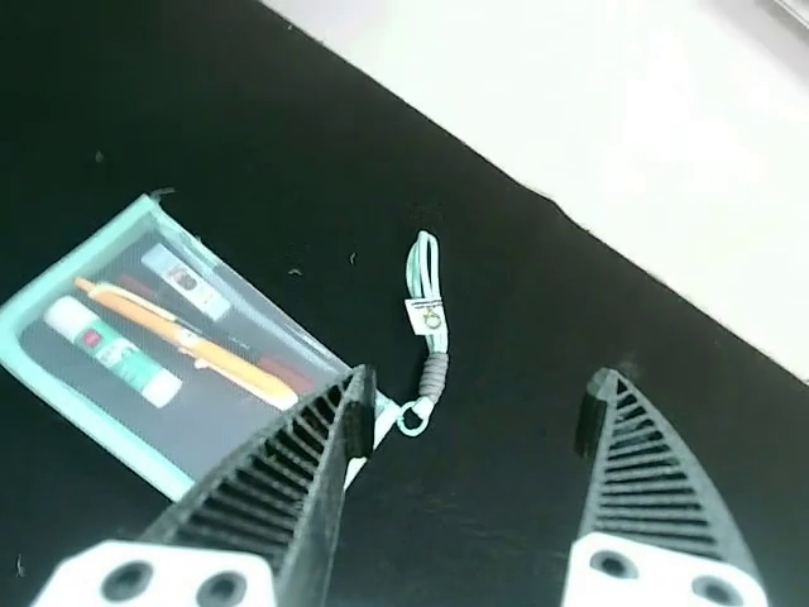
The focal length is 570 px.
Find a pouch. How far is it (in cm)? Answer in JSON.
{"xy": [140, 343], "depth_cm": 35.6}
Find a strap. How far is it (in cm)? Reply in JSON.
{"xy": [429, 305], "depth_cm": 44.1}
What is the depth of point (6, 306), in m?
0.335
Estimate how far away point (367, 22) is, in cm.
47.6
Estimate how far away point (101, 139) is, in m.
0.395
